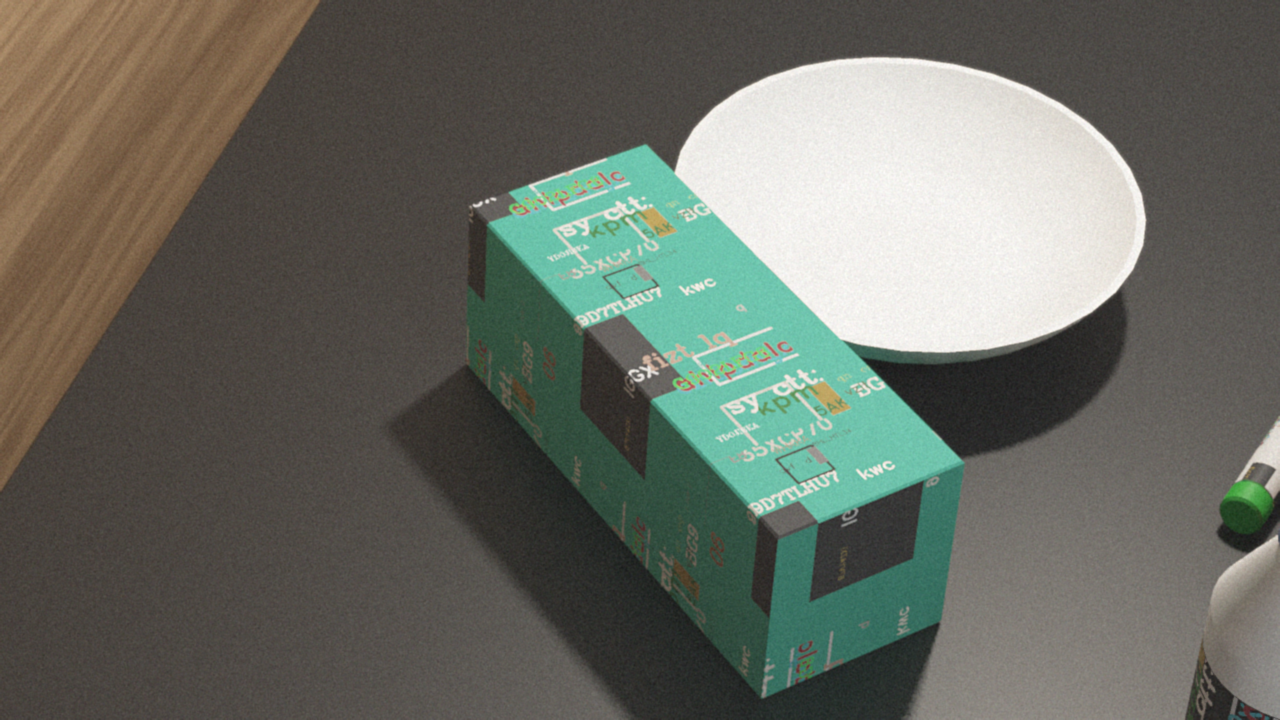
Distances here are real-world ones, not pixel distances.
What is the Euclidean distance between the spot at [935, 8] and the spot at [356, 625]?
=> 1.4 ft
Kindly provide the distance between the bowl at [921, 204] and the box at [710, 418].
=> 0.8 ft
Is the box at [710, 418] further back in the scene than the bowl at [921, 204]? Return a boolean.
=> False
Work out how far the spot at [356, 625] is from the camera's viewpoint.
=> 3.8 ft
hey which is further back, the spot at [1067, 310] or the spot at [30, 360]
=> The spot at [30, 360]
